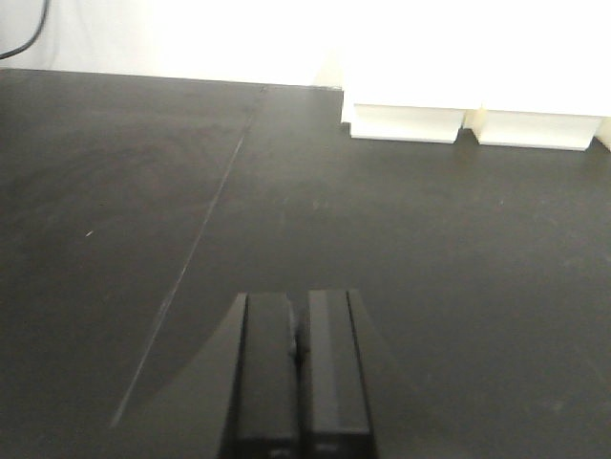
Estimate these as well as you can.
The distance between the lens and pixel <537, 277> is 37.3 centimetres.
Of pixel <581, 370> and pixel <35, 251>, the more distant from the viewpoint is pixel <35, 251>.
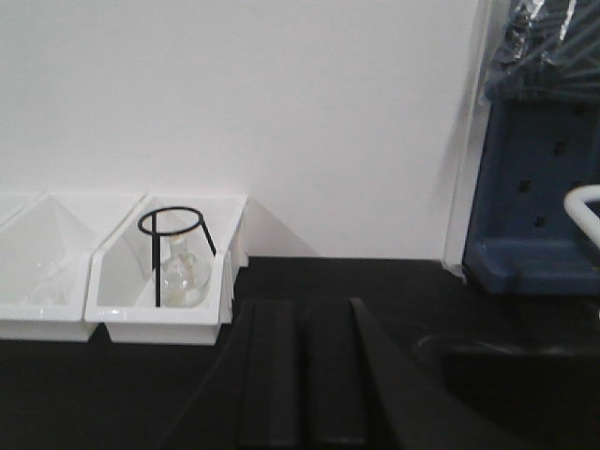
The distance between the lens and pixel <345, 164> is 68.1 centimetres.
